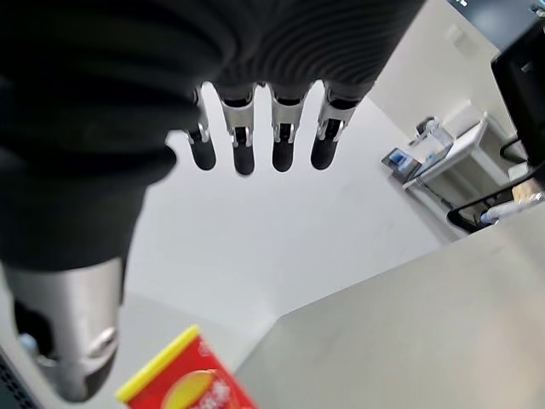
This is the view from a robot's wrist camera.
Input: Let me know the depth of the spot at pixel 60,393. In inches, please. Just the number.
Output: 3
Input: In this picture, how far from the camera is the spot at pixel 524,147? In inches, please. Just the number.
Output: 27
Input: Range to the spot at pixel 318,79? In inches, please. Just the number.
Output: 3
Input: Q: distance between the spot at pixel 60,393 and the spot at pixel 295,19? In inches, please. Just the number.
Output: 4
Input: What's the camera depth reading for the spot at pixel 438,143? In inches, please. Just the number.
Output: 58
